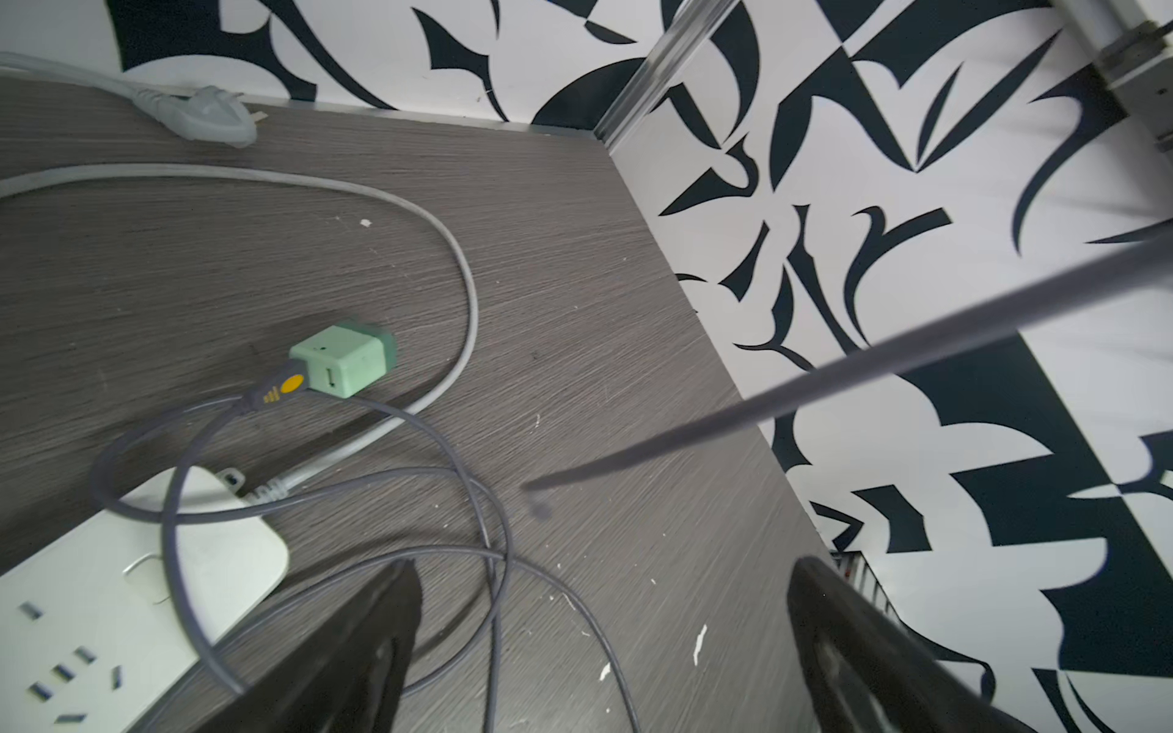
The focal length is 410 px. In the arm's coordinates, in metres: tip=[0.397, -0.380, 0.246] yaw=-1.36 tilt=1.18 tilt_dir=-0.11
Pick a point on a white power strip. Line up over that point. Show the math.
White power strip: pixel (112, 637)
Where the gripper would land: (369, 626)
Gap right in the image ≈ -0.102 m
Gap up in the image ≈ -0.007 m
Image right, in the arm's axes = (cos(yaw), sin(yaw)) = (cos(-1.36), sin(-1.36)) = (0.209, -0.978)
Image up, in the arm's axes = (-sin(yaw), cos(yaw)) = (0.978, 0.209)
Move = gap right × image right + gap up × image up = -0.102 × (0.209, -0.978) + (-0.007) × (0.978, 0.209) = (-0.028, 0.098) m
Target = tip + move = (0.397, -0.380) + (-0.028, 0.098) = (0.369, -0.282) m
Distance to move = √((-0.028)² + 0.098²) = 0.102 m
Lined up before the move (within 0.02 m)? 0.102 ≥ 0.02, so no
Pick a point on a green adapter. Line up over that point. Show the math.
Green adapter: pixel (348, 355)
Where the gripper would land: (369, 626)
Gap right in the image ≈ -0.060 m
Gap up in the image ≈ 0.125 m
Image right, in the arm's axes = (cos(yaw), sin(yaw)) = (cos(-1.36), sin(-1.36)) = (0.209, -0.978)
Image up, in the arm's axes = (-sin(yaw), cos(yaw)) = (0.978, 0.209)
Move = gap right × image right + gap up × image up = -0.060 × (0.209, -0.978) + 0.125 × (0.978, 0.209) = (0.110, 0.085) m
Target = tip + move = (0.397, -0.380) + (0.110, 0.085) = (0.507, -0.295) m
Distance to move = √(0.110² + 0.085²) = 0.139 m
Lined up before the move (within 0.02 m)? 0.139 ≥ 0.02, so no
